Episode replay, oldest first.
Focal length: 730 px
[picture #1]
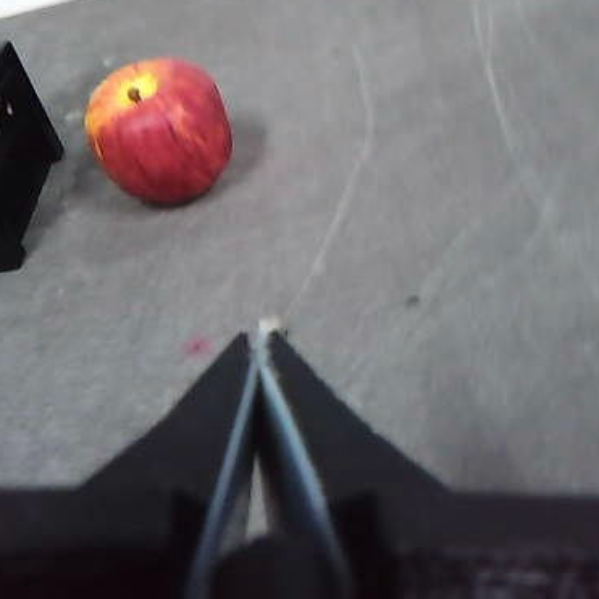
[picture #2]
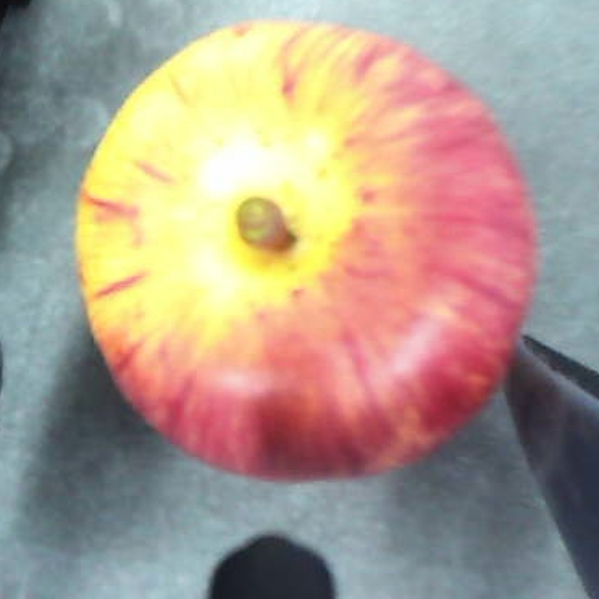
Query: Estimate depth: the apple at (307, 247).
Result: 9.9 cm
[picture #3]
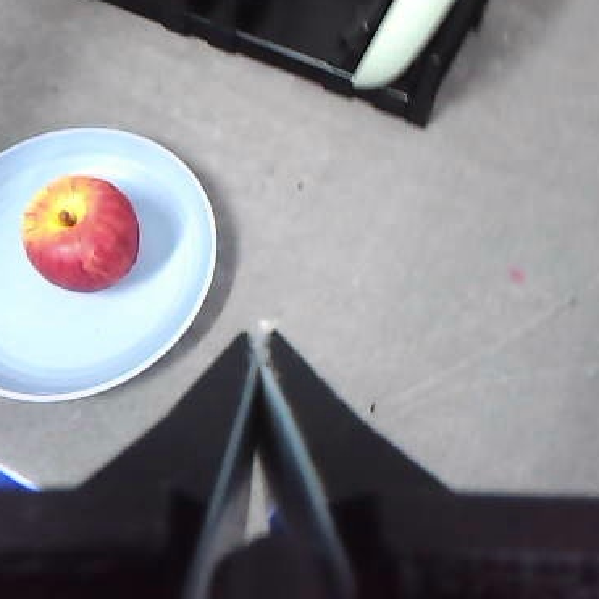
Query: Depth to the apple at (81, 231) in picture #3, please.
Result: 44.0 cm
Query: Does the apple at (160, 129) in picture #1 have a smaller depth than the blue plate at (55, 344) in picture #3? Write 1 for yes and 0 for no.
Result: 1
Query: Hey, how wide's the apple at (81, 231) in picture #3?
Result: 7.1 cm
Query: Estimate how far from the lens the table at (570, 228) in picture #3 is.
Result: 49.6 cm
